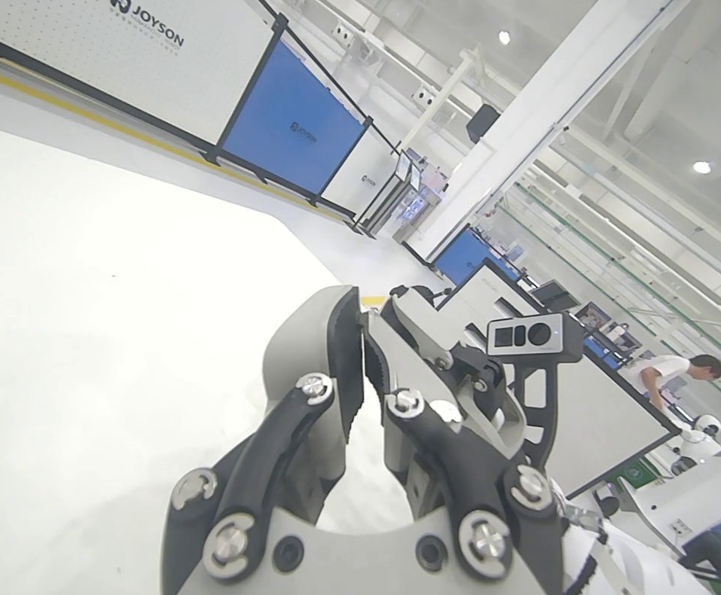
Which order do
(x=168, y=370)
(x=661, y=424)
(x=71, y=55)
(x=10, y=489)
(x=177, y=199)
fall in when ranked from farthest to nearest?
(x=71, y=55)
(x=661, y=424)
(x=177, y=199)
(x=168, y=370)
(x=10, y=489)

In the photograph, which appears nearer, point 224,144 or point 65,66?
point 65,66

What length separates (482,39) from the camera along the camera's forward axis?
4.249m

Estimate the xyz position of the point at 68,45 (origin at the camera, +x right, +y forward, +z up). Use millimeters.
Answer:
(-1320, 1547, 1140)

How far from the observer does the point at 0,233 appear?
0.254 metres

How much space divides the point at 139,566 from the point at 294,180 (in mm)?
3149

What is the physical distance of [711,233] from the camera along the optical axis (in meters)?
3.786

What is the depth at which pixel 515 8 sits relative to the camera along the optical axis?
3596 mm

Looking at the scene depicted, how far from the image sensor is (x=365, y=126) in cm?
312.9

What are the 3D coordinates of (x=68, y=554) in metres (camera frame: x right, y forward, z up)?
(-0.138, 0.152, -0.121)

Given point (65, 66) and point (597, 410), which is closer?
point (597, 410)

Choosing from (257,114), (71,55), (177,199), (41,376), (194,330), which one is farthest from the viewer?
(257,114)

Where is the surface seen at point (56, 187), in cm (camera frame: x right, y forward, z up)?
(-29.6, 33.2, 10.7)

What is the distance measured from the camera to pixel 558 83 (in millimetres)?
2565

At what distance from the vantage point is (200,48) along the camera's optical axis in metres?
1.903

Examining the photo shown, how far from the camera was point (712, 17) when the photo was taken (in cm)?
236.8

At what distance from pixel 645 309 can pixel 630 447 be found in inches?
199.43

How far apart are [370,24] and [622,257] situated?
473.9 cm

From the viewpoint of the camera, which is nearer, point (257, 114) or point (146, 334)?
point (146, 334)

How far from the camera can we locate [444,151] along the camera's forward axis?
15.433 ft

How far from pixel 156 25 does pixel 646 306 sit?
5.898m

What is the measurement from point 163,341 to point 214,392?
6.2 cm

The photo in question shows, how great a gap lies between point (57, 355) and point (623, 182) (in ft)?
18.266
